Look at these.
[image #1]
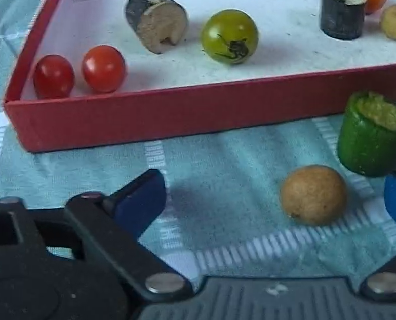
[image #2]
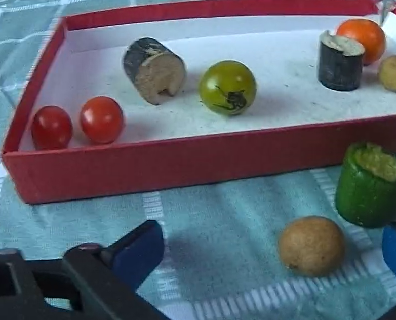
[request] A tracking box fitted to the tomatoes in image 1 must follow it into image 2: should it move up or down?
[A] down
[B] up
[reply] A
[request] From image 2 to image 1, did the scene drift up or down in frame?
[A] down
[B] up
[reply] B
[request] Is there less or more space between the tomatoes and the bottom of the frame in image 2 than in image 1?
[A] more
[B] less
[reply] B
